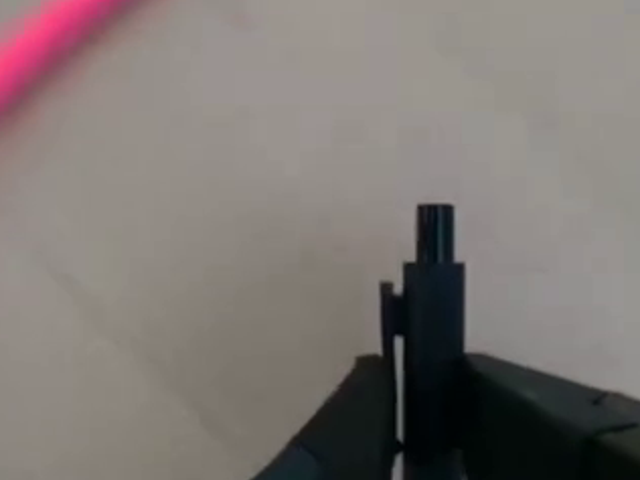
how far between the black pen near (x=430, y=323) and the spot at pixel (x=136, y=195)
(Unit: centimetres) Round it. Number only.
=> 8
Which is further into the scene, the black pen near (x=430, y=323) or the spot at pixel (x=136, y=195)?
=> spot at pixel (x=136, y=195)
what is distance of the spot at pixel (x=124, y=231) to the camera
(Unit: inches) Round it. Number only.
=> 6
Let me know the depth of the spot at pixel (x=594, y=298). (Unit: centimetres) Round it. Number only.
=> 15
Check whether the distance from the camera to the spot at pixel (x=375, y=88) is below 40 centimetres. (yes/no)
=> yes
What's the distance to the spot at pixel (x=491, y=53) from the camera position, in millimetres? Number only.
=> 152
